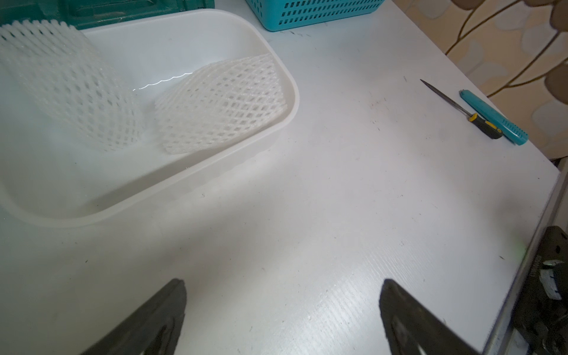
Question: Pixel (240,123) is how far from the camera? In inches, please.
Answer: About 8.1 in.

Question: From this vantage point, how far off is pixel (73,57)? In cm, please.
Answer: About 14.0 cm.

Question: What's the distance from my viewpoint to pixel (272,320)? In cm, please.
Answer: About 19.0 cm.

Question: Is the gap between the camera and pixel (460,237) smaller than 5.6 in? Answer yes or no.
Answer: No.

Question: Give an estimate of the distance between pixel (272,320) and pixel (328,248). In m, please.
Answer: About 0.090 m.

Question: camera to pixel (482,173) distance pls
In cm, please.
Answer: About 33.4 cm.

